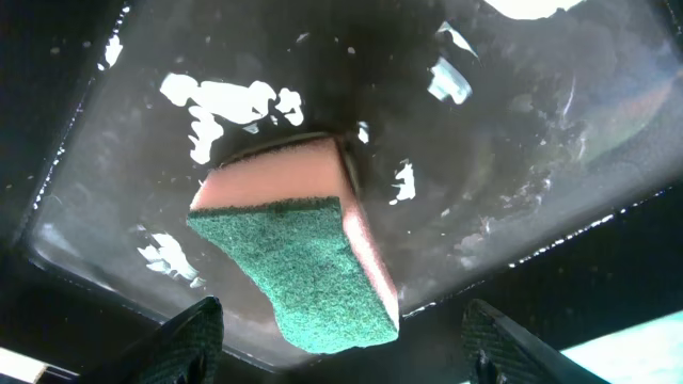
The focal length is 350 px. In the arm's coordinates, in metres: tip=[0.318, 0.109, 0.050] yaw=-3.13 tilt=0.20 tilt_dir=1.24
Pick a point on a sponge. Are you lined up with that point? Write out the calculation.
Sponge: at (275, 211)
Spot straight below the gripper: (345, 253)
Error right in the picture ≈ -0.021 m
Error up in the picture ≈ 0.017 m
Picture right, in the arm's axes = (cos(yaw), sin(yaw)) = (cos(-3.13), sin(-3.13)) = (-1.000, -0.012)
Picture up, in the arm's axes = (-sin(yaw), cos(yaw)) = (0.012, -1.000)
Move = error right × picture right + error up × picture up = -0.021 × (-1.000, -0.012) + 0.017 × (0.012, -1.000) = (0.021, -0.017) m
New position = tip + move = (0.318, 0.109) + (0.021, -0.017) = (0.339, 0.092) m
Distance to move = √(0.021² + (-0.017)²) = 0.027 m
Lined up (within 0.02 m)? 0.027 ≥ 0.02, so no
